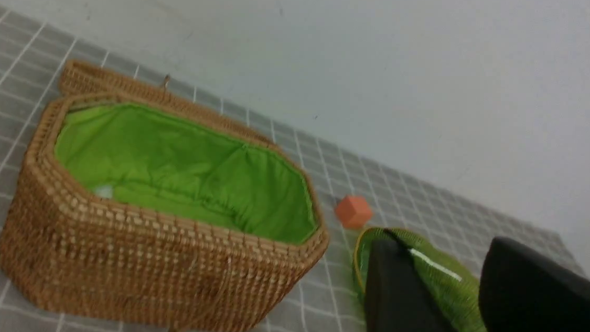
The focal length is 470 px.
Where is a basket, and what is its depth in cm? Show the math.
Location: (142, 268)
Edges: (18, 176), (328, 235)
Size in pixels = sqrt((328 - 18)^2 + (235 - 176)^2) = 316 px
Physical size ≈ 27.0 cm
Distance = focal length * physical size / size in pixels = 470 * 27.0 / 316 = 40.2 cm
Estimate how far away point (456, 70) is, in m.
0.797
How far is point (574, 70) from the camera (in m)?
0.812
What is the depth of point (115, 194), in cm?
48.2
